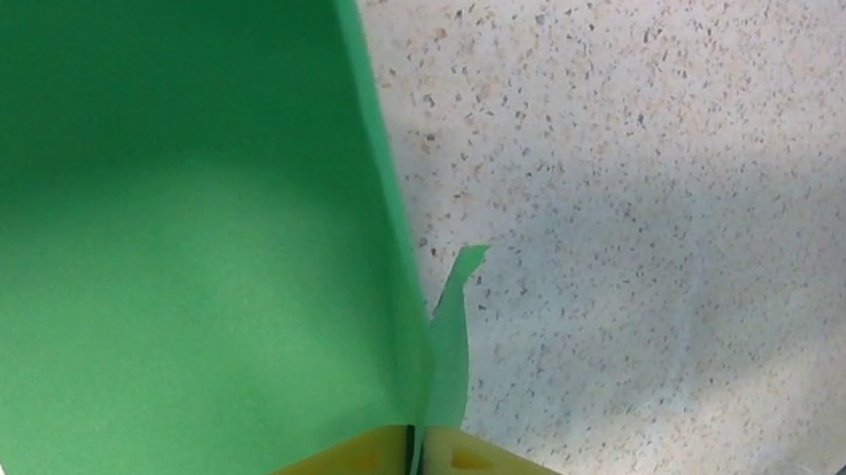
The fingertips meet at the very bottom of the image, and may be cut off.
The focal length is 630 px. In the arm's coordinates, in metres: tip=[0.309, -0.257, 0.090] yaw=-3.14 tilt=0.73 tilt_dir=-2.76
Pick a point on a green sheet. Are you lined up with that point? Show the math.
Green sheet: pixel (154, 272)
Where the gripper would land, going straight down: (215, 319)
Error right in the picture ≈ -0.013 m
Error up in the picture ≈ 0.015 m
Picture right, in the arm's axes = (cos(yaw), sin(yaw)) = (cos(-3.14), sin(-3.14)) = (-1.000, -0.002)
Picture up, in the arm's axes = (-sin(yaw), cos(yaw)) = (0.002, -1.000)
Move = error right · picture right + error up · picture up = -0.013 · (-1.000, -0.002) + 0.015 · (0.002, -1.000) = (0.013, -0.015) m
Target = tip + move = (0.309, -0.257) + (0.013, -0.015) = (0.322, -0.272) m
Length of the move = √(0.013² + (-0.015)²) = 0.01985 m
Lined up (within 0.02 m)? 0.01985 < 0.02, so yes
